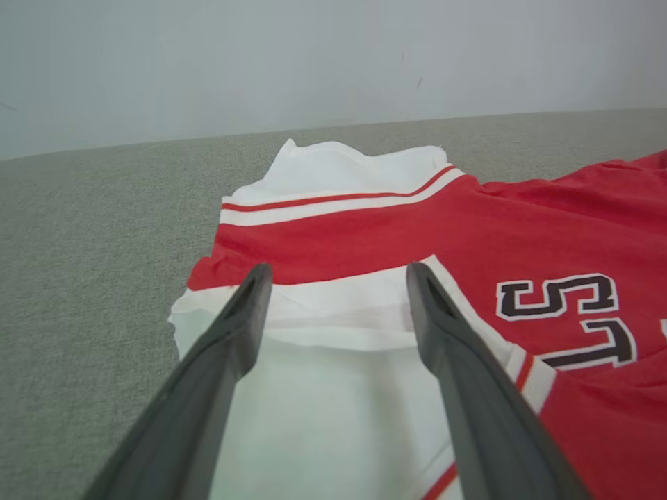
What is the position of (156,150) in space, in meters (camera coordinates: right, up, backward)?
(-0.160, 0.090, -0.305)

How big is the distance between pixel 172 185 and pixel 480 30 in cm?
49.4

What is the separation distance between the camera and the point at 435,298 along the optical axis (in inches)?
3.64

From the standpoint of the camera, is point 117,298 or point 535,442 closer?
point 535,442

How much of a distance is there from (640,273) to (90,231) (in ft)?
1.04

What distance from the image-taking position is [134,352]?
143 mm

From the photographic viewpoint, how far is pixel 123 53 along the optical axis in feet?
1.36

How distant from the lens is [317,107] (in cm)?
51.1

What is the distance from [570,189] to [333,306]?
168 millimetres

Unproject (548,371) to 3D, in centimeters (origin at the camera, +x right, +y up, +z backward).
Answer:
(8.0, -4.6, -12.2)

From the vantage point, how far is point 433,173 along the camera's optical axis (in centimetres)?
22.6

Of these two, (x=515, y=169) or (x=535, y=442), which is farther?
(x=515, y=169)

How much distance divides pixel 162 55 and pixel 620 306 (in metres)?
0.53

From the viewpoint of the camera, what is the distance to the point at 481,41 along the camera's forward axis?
50.2 cm

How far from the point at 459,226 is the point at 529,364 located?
90mm

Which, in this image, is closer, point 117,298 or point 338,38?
point 117,298

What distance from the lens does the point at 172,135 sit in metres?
0.48

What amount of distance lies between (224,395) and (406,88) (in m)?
0.55

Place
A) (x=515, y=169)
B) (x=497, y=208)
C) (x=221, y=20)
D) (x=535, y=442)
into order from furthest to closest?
(x=221, y=20), (x=515, y=169), (x=497, y=208), (x=535, y=442)

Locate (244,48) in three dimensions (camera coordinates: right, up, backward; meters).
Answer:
(-0.117, 0.263, -0.448)

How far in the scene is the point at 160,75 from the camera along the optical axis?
441mm

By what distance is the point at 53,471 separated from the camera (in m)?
0.11

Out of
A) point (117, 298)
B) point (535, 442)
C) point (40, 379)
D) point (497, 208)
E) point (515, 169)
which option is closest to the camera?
point (535, 442)
